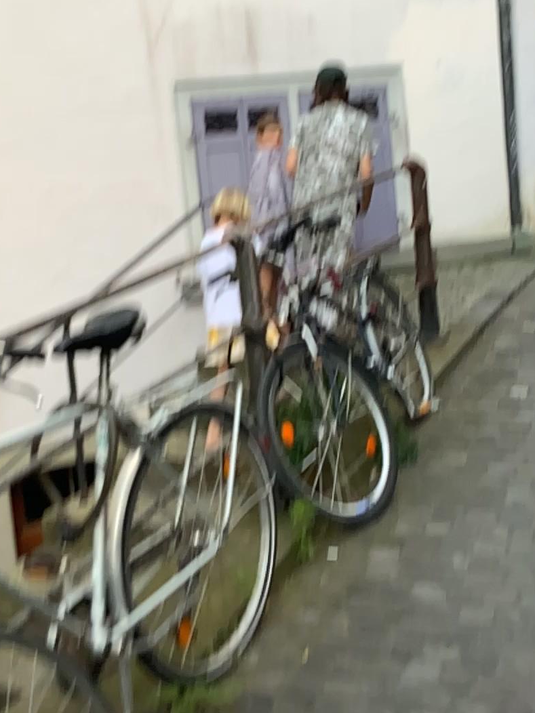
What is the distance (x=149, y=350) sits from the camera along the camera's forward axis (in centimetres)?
269

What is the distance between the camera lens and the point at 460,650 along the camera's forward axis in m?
2.87

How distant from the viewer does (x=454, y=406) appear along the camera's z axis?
4807mm

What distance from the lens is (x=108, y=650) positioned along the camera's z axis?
8.16ft

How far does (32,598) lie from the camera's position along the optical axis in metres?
2.20

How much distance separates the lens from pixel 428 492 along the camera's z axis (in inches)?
155

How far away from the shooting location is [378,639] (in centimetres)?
295

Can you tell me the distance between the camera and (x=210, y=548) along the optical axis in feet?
9.48

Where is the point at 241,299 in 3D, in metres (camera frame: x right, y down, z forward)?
(-0.09, -0.19, 3.60)

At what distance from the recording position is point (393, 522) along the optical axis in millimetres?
3702

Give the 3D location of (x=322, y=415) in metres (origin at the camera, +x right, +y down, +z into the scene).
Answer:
(0.20, 0.21, 3.91)

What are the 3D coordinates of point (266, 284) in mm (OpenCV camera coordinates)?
(-3, -248, 3688)
